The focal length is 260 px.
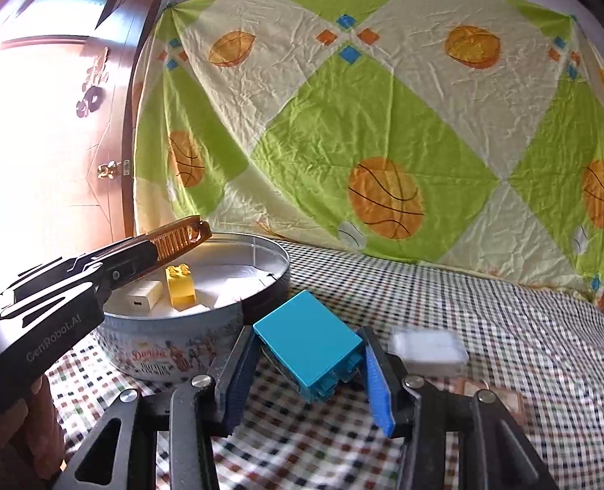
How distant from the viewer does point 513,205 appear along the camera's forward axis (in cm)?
37.1

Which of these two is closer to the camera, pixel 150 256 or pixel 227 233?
pixel 150 256

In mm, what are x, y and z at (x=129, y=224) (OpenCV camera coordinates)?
(-601, -84, 739)

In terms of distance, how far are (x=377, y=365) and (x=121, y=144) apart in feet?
3.057

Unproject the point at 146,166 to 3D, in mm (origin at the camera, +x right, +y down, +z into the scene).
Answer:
(-479, -254, 657)

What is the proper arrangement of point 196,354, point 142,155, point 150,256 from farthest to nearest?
point 142,155 > point 196,354 > point 150,256

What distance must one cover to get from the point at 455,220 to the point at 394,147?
0.184 m

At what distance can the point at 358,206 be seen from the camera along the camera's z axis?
1.631 ft

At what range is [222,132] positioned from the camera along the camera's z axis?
57.2 cm

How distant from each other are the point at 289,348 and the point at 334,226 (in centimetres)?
46.1

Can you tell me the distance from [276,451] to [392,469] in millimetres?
79

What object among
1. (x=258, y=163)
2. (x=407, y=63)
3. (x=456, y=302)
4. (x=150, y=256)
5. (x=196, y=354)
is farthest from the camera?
(x=258, y=163)

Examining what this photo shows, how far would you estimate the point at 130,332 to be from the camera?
0.501 feet

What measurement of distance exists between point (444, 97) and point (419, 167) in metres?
0.160

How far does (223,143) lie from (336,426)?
2.025 ft

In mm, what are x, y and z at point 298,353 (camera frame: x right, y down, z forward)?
(-2, 43, 95)

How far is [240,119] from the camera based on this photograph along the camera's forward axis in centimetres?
53.3

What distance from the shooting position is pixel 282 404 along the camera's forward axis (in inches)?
6.61

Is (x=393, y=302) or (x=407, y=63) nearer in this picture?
(x=393, y=302)

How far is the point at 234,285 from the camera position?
35.4 centimetres

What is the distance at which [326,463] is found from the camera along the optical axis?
0.383 feet

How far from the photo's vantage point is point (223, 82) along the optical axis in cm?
51.9

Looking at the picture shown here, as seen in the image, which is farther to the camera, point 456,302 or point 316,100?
point 316,100
